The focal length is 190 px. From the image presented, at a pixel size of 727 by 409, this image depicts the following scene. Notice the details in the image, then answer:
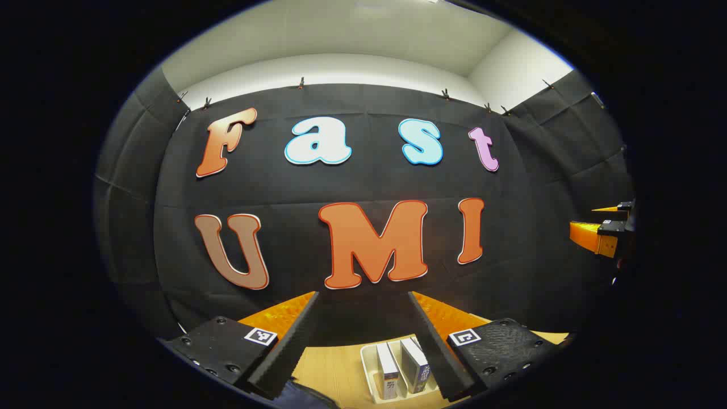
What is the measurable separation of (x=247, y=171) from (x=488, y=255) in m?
1.090

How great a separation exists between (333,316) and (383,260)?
1.082ft

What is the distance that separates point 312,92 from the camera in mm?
627

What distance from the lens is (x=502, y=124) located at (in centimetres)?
81.8

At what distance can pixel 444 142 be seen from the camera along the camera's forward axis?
686 millimetres

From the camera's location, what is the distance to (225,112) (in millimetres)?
548

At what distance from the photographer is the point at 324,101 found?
0.627 metres

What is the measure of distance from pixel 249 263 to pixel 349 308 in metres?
0.403

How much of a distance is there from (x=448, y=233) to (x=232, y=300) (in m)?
0.921

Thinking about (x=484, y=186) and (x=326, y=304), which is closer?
(x=326, y=304)

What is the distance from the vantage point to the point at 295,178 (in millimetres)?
561

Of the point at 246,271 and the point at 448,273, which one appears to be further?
the point at 448,273

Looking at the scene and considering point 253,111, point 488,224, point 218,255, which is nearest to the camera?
point 218,255

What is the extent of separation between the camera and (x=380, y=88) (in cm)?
68.7

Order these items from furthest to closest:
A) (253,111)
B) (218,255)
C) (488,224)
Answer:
(488,224) → (253,111) → (218,255)

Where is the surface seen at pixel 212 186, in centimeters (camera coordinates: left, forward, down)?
(56.0, 50.0, -9.0)

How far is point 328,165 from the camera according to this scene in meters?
0.584

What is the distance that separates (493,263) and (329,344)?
0.883 m

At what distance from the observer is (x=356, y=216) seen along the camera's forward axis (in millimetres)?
578

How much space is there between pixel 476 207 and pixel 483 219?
81mm

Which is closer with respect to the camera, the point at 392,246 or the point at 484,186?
the point at 392,246

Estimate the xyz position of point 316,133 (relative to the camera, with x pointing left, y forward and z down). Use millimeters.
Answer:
(167, 594, -306)

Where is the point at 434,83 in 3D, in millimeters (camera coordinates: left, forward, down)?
(-428, 772, -836)
